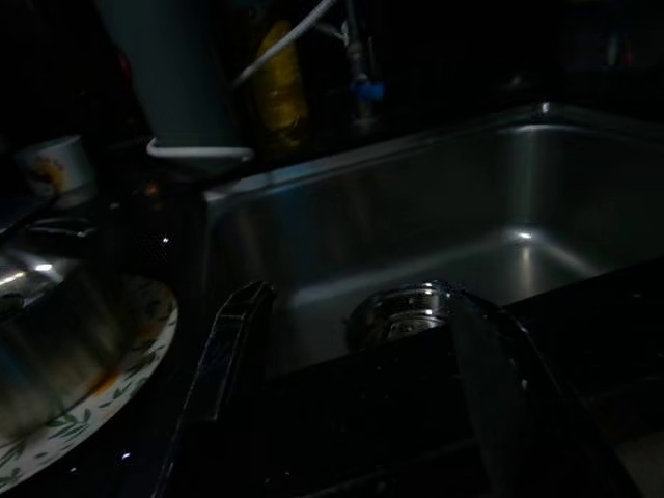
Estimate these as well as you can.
**From where the camera sits, does the surface at <174, 118> lie nearer than the surface at <149, 349>?
a: No
b: Yes**
a

**From the camera's point of view, how much farther is the surface at <416, 79> than the surface at <195, 378>?
a: 588 millimetres
b: 226 millimetres
c: 140 millimetres
d: 365 millimetres**
a

**Which is nearest the camera out of the surface at <66, 481> and the surface at <566, 212>?
a: the surface at <566, 212>
b: the surface at <66, 481>**
b

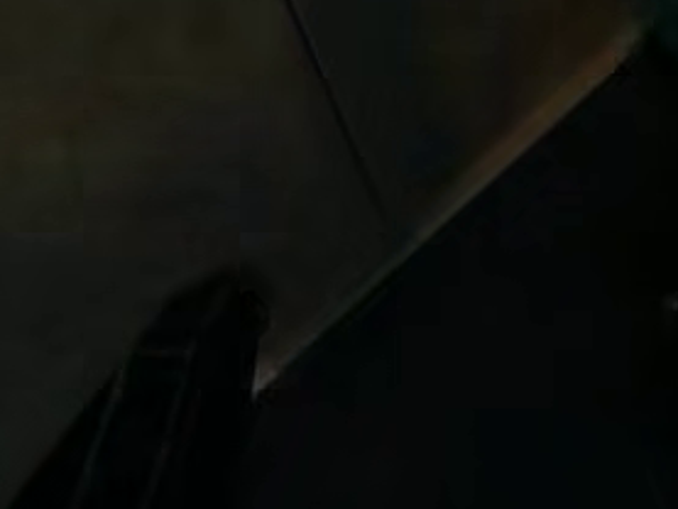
**From where the camera sits, does the surface at <187, 194> lie nearer than the surface at <468, 35>?
a: No
b: Yes**
b

**From the camera's point of view, how much farther is the surface at <422, 28> than the surface at <189, 23>?
a: 181 millimetres
b: 120 millimetres**
b

**Which is nearest the camera out of the surface at <351, 189> and the surface at <605, 40>?
a: the surface at <605, 40>
b: the surface at <351, 189>**
b

